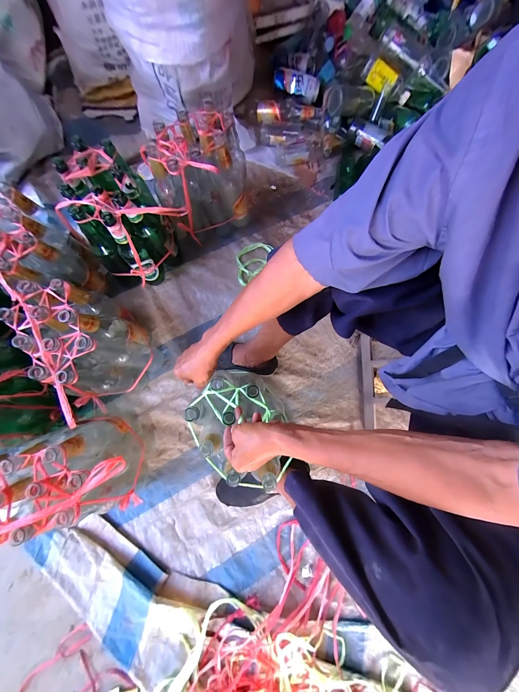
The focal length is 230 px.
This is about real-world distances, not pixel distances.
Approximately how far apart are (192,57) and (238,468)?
3.221 feet

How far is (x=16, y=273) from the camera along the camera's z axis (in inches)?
19.17

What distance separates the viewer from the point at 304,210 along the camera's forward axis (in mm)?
816

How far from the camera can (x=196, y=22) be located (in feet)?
1.799

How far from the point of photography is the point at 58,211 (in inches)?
21.50

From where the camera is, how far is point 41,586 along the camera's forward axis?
0.584m

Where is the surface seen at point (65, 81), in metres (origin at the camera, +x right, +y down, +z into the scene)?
(-0.687, -0.937, 0.824)

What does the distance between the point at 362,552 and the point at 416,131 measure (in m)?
0.439

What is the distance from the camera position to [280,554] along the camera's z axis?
0.620 meters

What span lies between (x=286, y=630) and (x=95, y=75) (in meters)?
1.848

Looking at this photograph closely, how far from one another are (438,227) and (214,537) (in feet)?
2.580

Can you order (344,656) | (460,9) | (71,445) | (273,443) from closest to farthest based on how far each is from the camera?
(273,443)
(71,445)
(344,656)
(460,9)

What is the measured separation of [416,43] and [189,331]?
1204mm

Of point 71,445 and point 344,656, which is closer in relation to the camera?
point 71,445

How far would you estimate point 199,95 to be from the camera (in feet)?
2.265

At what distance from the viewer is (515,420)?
1.000 ft

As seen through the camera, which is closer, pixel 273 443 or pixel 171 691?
pixel 273 443

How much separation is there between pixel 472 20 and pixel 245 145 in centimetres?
80.8

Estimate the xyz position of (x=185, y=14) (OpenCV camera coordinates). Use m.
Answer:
(-0.170, -0.759, 0.531)

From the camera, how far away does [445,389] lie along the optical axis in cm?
35.2

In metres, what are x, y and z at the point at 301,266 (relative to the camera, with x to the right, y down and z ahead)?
(0.052, -0.098, 0.288)

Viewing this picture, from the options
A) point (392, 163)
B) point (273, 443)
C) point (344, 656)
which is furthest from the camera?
point (344, 656)

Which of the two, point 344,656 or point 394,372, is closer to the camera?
point 394,372
